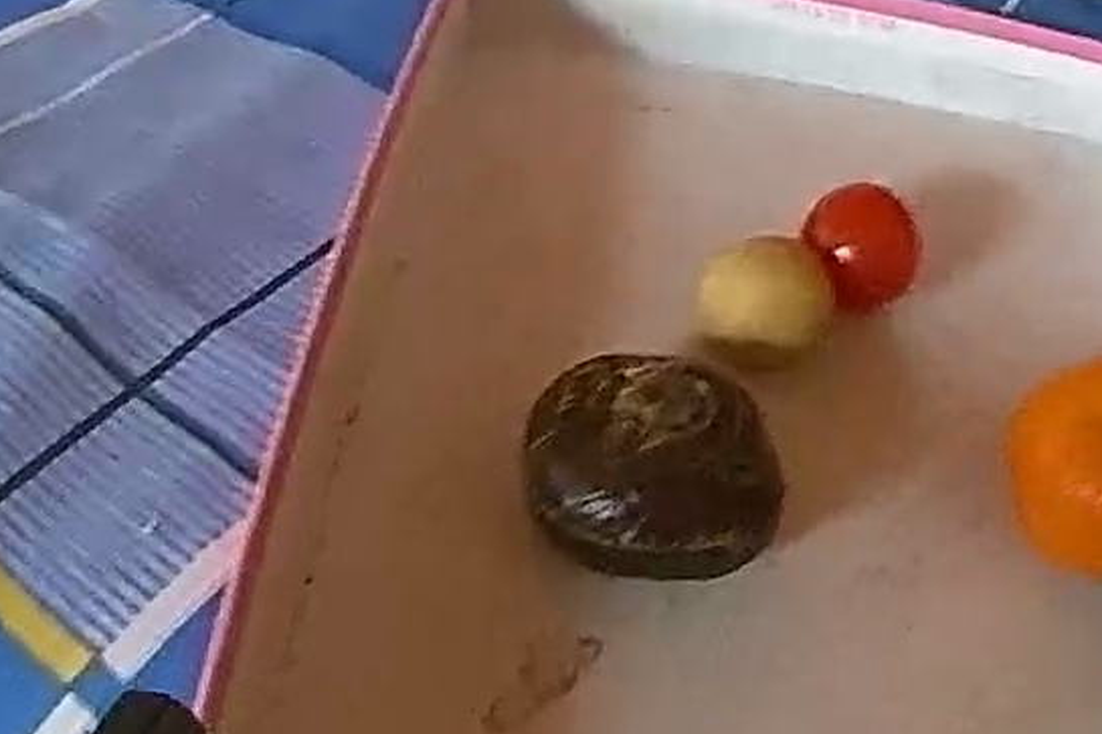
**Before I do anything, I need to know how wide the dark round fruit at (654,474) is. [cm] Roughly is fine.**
4

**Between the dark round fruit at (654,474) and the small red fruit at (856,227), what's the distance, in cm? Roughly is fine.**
8

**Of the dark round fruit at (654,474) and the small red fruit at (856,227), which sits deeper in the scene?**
small red fruit

